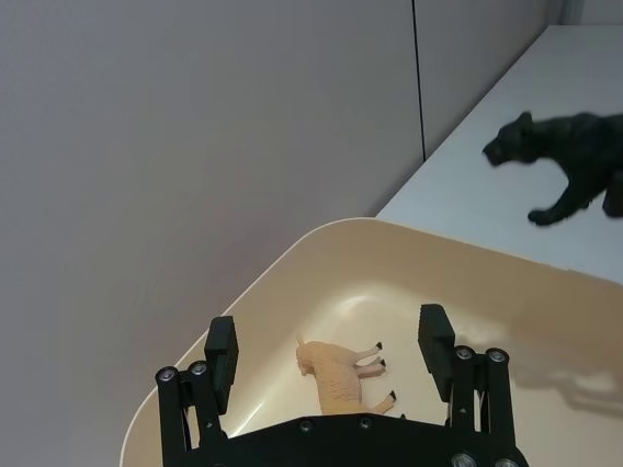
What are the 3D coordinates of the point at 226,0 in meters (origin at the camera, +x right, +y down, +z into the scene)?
(-0.051, -0.139, 0.257)

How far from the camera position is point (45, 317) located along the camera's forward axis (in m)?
0.224

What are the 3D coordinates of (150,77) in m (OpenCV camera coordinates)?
(-0.087, -0.085, 0.233)

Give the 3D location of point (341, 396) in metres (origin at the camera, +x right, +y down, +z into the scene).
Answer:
(0.020, 0.107, 0.283)

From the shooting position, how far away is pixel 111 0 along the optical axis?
20.6 centimetres

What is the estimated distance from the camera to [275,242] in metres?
0.360

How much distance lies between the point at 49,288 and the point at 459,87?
512 mm

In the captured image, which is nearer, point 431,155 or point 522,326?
point 522,326

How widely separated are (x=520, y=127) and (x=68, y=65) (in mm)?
207

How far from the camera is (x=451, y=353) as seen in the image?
0.152 metres

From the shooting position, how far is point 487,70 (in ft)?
2.013

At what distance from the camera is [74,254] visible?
0.228 metres

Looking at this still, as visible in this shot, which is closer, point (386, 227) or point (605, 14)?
point (386, 227)

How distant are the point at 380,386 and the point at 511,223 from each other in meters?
0.217

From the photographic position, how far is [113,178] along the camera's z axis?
0.765 ft

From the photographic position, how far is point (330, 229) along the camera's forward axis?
0.344 m

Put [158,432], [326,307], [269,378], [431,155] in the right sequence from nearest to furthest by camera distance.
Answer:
1. [158,432]
2. [269,378]
3. [326,307]
4. [431,155]

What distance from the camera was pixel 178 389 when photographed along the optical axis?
143 mm

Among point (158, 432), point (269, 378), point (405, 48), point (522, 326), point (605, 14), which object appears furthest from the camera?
point (605, 14)

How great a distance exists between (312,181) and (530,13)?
55.1 cm

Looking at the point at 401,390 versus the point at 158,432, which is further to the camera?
the point at 401,390

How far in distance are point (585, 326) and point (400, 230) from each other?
133mm

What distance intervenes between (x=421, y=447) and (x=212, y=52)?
9.38 inches
